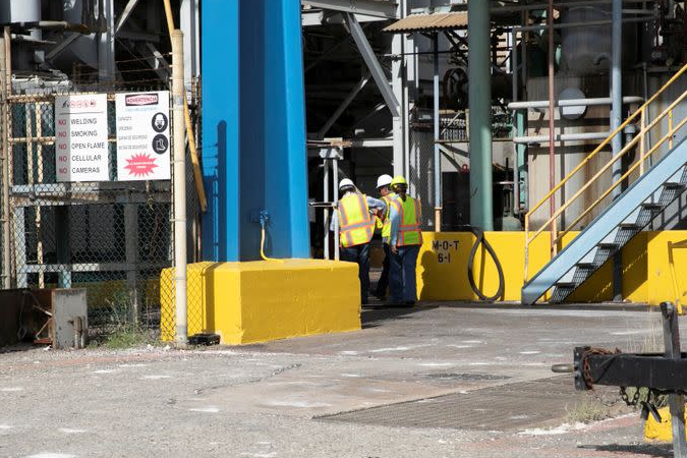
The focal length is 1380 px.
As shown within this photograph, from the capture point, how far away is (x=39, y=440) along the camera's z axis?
8.42m

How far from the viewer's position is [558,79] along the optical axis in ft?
72.2

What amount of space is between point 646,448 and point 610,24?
14617 millimetres

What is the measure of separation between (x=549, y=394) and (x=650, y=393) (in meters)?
3.05

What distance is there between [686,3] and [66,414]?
17257 millimetres

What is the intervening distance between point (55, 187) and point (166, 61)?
1412 centimetres

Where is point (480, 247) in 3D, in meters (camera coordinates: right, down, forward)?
(2.03, 0.28, 20.42)

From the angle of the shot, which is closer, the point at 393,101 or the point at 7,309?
the point at 7,309

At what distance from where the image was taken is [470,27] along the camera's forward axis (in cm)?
2205

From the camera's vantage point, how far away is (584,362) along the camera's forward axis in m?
7.40

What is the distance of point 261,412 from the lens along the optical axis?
31.4ft

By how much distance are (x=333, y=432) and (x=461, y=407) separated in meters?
1.38

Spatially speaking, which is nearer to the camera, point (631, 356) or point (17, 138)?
point (631, 356)

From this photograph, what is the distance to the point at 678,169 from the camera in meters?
18.7

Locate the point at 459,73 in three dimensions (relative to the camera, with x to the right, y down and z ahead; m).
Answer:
(2.46, -3.29, 29.36)

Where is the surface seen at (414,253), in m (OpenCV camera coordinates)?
(1.01, 0.35, 19.70)

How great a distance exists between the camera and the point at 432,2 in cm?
3267

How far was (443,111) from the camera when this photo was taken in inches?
1255

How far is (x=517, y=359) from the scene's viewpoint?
1279cm

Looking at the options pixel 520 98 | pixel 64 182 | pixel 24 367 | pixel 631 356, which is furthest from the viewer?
pixel 520 98

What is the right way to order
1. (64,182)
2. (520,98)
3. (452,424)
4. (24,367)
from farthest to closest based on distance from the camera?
(520,98)
(64,182)
(24,367)
(452,424)

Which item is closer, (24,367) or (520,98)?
(24,367)

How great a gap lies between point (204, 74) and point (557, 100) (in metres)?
8.25
